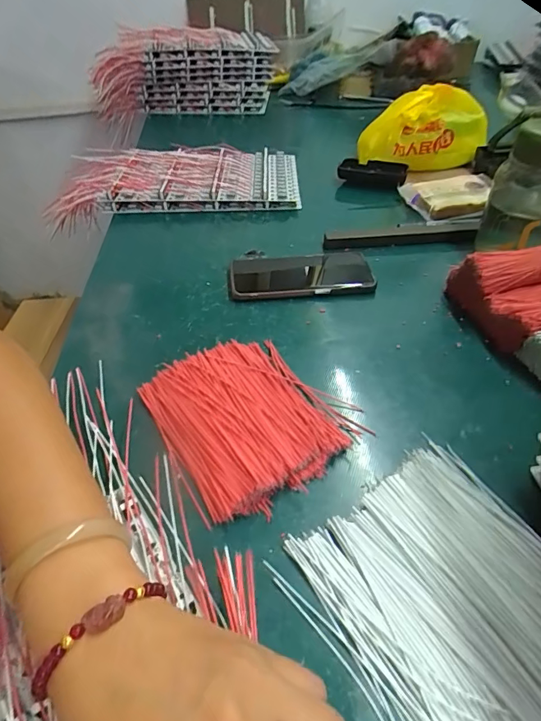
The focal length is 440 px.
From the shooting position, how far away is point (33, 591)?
8.00 inches

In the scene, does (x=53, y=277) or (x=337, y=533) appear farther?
(x=53, y=277)

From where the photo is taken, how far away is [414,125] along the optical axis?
68.7 centimetres

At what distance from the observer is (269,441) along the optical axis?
1.082ft

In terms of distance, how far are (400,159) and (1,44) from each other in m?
1.057

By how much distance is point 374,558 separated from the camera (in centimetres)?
27.7

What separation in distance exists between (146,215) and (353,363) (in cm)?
42.6

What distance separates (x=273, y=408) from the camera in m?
0.355

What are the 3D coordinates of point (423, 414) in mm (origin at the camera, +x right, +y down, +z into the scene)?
(130, 46, 375)

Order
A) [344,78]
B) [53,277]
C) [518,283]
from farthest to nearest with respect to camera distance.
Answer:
1. [53,277]
2. [344,78]
3. [518,283]

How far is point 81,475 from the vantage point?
258 millimetres

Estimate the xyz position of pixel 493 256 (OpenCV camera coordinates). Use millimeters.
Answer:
(220, -103, 436)

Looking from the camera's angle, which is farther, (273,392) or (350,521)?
(273,392)

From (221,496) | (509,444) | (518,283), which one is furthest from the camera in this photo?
(518,283)

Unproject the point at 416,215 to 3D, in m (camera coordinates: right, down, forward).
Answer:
(0.207, -0.207, 0.626)

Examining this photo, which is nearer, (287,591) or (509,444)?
(287,591)

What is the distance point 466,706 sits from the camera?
0.220 m

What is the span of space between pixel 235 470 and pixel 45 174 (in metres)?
1.477

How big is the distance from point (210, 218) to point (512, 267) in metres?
0.416

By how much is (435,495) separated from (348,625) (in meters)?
0.104

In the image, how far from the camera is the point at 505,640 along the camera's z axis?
0.237 metres

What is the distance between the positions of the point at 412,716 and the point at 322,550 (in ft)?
0.302

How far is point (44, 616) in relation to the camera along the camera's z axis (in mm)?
199
